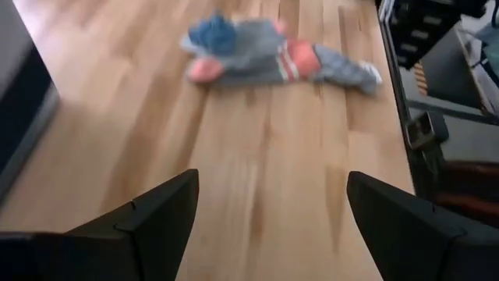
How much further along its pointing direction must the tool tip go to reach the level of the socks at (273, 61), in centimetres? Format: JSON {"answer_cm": 37.5}
